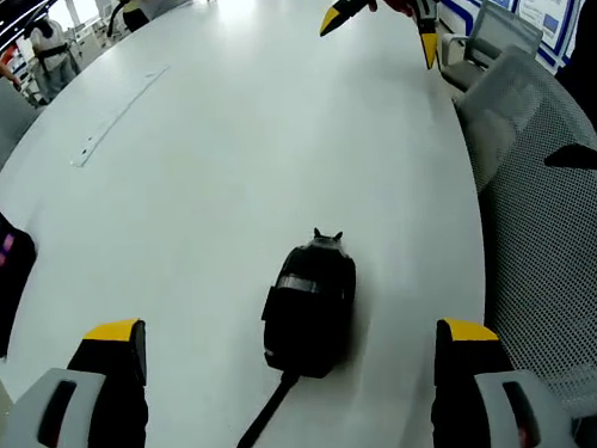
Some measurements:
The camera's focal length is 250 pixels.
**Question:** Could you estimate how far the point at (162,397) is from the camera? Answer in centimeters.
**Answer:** Around 16.8 cm.

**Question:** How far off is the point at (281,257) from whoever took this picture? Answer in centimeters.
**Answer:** 23.1 cm from the camera.

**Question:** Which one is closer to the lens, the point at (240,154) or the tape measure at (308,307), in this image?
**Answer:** The tape measure at (308,307) is closer to the camera.

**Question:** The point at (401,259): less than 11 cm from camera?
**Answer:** no

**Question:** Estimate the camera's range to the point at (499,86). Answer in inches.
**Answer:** I'd estimate 9.0 in.

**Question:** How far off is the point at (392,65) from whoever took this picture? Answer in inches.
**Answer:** About 15.3 in from the camera.

